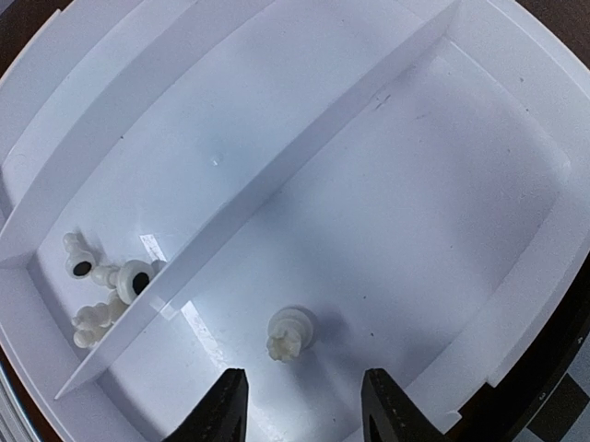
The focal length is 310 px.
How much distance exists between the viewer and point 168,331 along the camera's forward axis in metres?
0.12

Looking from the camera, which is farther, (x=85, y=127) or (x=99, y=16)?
(x=99, y=16)

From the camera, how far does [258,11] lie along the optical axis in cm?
14.1

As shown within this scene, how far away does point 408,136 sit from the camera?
127mm

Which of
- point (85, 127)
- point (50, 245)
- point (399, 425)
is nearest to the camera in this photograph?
point (399, 425)

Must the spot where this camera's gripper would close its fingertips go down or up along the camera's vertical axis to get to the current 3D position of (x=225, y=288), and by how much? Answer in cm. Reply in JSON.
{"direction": "up", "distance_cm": 2.5}

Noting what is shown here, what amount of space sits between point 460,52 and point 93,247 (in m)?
0.21

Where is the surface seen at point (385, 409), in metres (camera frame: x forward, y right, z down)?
(0.070, 0.023, 0.050)

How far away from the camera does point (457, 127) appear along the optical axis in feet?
0.41

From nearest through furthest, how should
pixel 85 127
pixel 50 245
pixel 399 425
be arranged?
pixel 399 425, pixel 85 127, pixel 50 245

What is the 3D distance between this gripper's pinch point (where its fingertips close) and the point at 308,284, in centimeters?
4.2

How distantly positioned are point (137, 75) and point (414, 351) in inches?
6.69

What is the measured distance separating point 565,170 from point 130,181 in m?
0.22

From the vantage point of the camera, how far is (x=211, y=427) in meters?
0.06

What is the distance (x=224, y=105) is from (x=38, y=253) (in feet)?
0.45

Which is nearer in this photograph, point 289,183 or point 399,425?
point 399,425

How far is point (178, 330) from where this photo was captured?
0.12 metres

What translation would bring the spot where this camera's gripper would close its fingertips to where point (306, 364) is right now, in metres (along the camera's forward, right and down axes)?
(0.027, 0.001, 0.005)

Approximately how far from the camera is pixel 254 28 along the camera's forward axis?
140 millimetres

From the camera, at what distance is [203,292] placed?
0.413 ft

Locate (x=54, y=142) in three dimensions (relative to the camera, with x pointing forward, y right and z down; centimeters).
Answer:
(14.3, -14.6, -4.6)

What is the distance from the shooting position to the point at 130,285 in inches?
4.45

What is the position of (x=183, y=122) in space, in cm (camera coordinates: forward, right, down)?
(13.6, -5.4, -4.6)

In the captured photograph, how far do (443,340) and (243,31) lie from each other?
175 millimetres

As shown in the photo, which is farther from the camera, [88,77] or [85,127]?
[88,77]

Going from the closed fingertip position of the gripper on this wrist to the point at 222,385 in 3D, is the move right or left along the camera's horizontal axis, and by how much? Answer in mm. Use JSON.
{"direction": "left", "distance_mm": 24}

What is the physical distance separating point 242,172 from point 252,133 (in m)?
0.02
